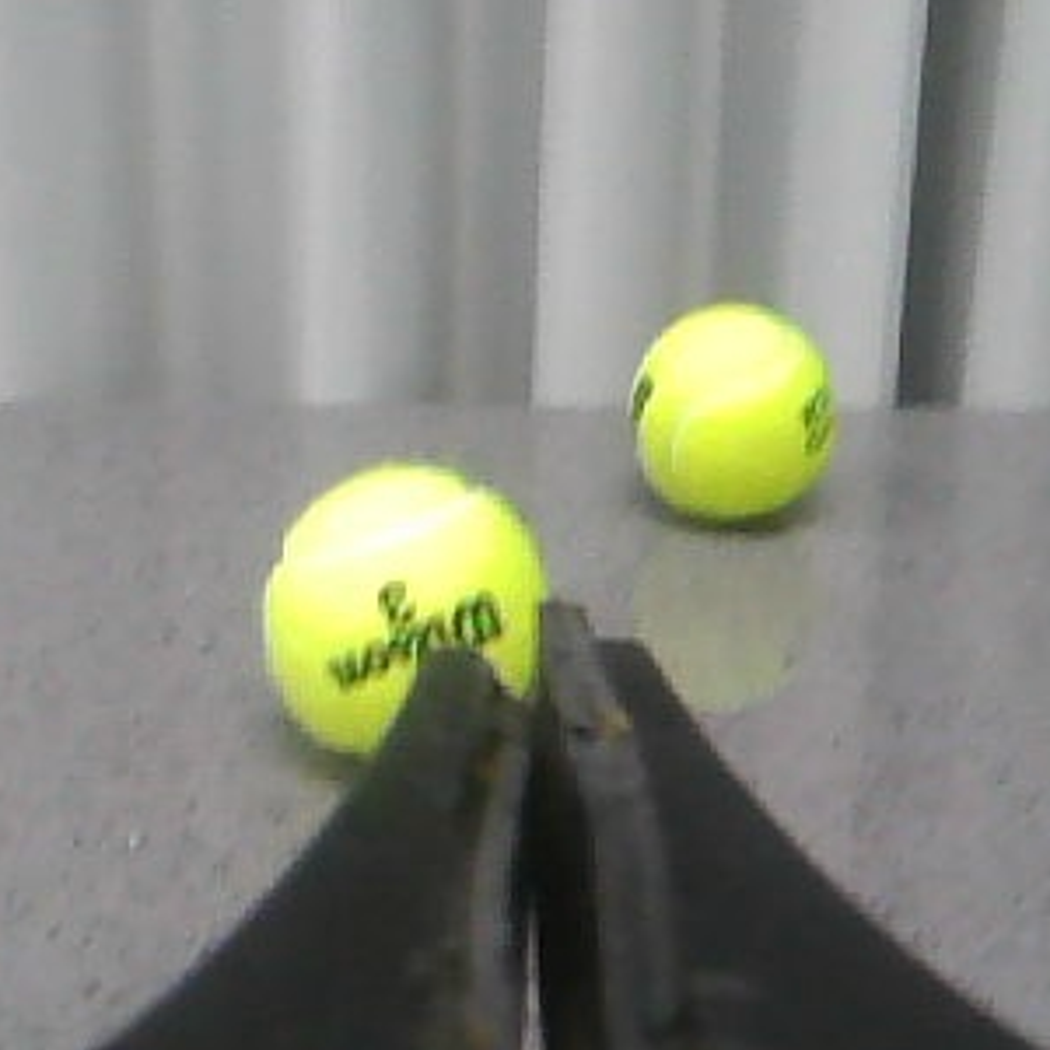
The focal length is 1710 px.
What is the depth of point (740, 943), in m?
0.076
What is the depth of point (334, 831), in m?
0.090
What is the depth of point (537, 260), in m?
0.684
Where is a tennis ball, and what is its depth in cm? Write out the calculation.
Location: (407, 565)
Edges: (267, 651), (534, 544)
Apparent size = sqrt((534 - 267)**2 + (651 - 544)**2) = 288 px
Physical size ~ 6.7 cm
Distance from the camera = focal length * physical size / apparent size = 1710 * 6.7 / 288 = 39.8 cm
